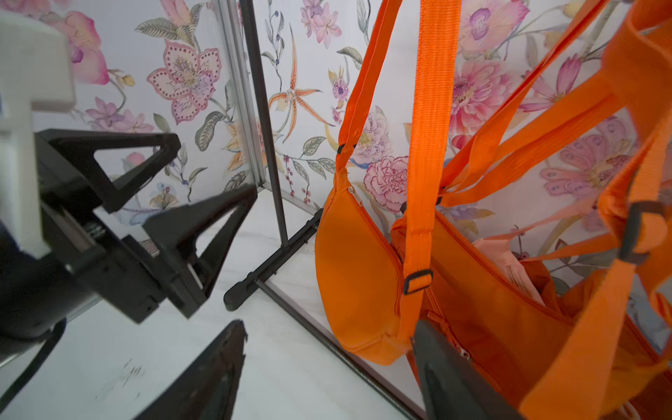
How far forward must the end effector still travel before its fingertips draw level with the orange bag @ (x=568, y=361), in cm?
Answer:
2.6 centimetres.
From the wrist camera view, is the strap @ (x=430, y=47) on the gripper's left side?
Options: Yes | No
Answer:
No
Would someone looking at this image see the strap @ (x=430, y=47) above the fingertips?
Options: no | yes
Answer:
yes
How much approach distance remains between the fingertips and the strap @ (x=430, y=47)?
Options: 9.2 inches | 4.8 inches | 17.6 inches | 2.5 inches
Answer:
4.8 inches
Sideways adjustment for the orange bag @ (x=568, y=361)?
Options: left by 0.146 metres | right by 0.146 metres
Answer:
right by 0.146 metres
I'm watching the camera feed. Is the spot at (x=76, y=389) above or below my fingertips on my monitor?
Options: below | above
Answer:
below
